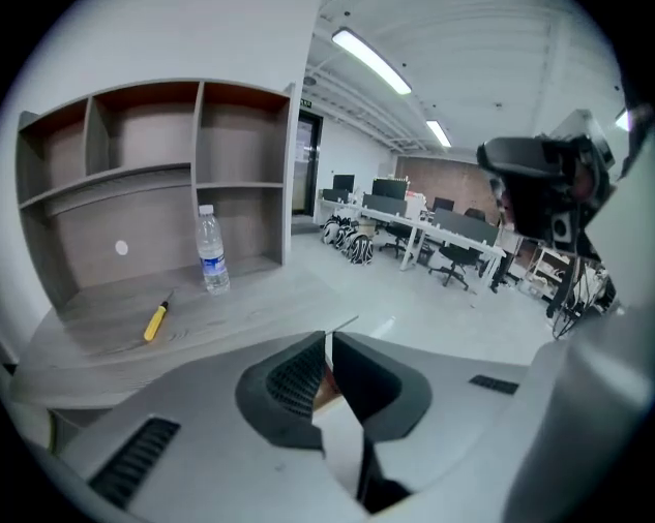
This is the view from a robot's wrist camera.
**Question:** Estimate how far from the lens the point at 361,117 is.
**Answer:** 267.9 centimetres from the camera.

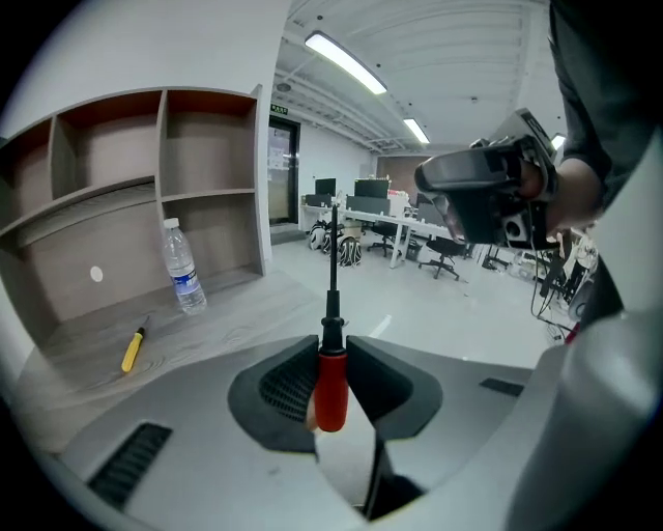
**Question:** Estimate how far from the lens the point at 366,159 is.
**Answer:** 427.3 centimetres from the camera.

